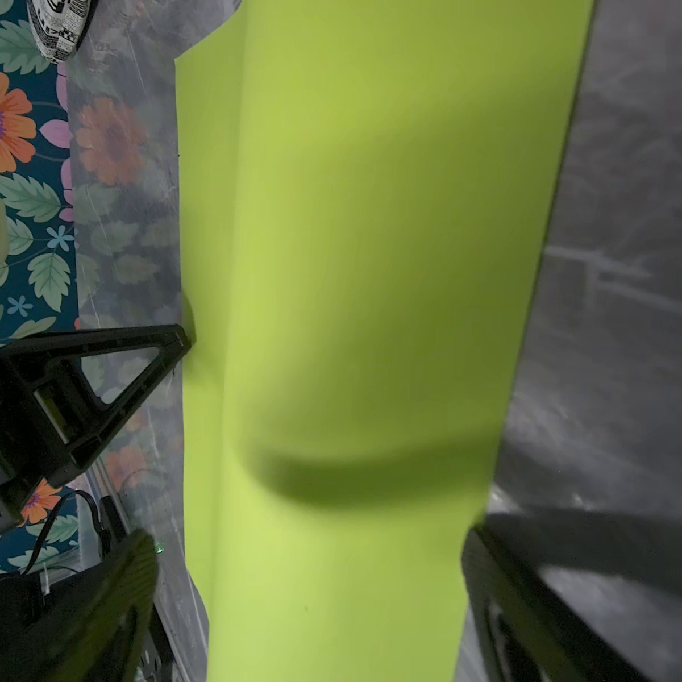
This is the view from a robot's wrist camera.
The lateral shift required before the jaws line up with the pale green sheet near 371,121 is 1.6 cm right.
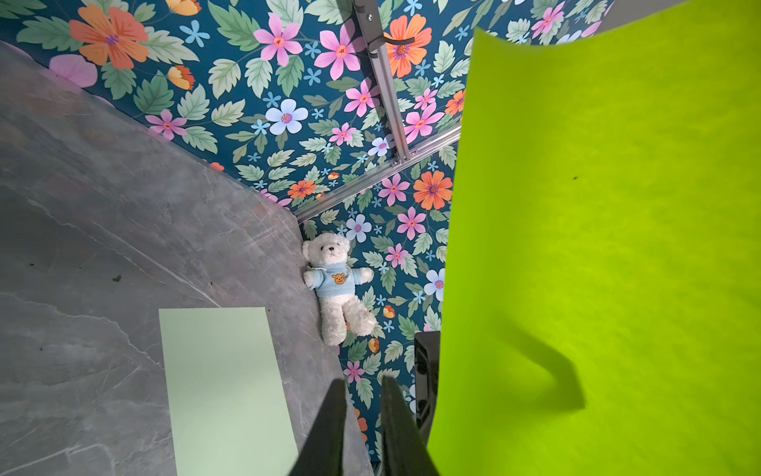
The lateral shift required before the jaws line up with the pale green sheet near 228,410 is 19.7 cm left.
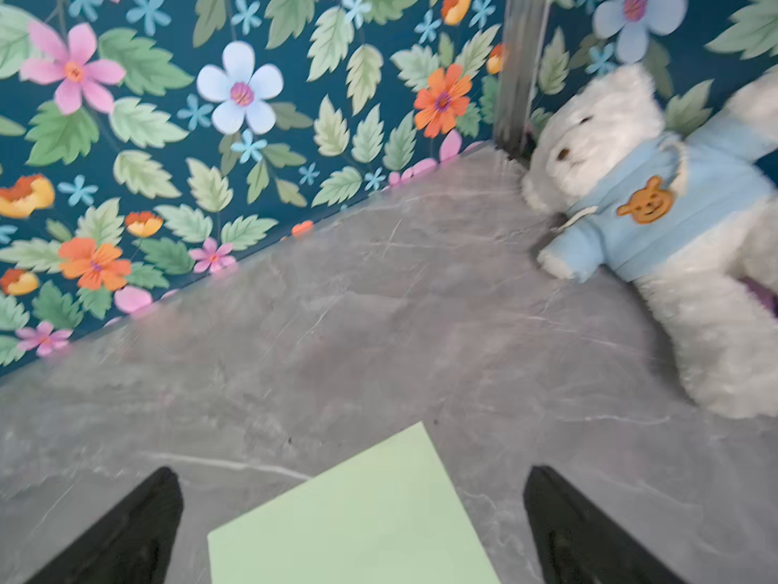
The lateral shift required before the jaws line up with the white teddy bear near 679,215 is 28.5 cm right.
